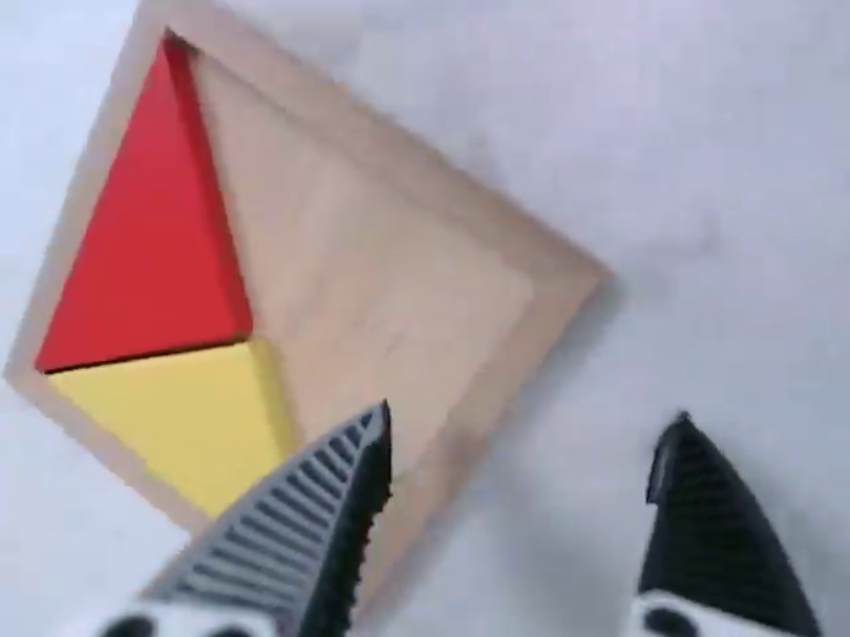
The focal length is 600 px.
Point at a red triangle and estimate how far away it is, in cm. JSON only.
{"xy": [154, 282], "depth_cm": 15.3}
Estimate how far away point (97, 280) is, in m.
0.158
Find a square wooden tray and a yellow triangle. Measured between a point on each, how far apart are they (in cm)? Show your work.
Square wooden tray: at (403, 285), depth ≈ 13.7 cm
Yellow triangle: at (202, 414), depth ≈ 16.0 cm
Gap in the image plane ≈ 6.3 cm
Depth gap = 16.0 − 13.7 = 2.3 cm
Total distance = √(gap in the image plane² + depth gap²) = √(6.3² + 2.3²) = 6.7 cm
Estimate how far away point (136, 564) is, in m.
0.181
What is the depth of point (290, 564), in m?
0.086
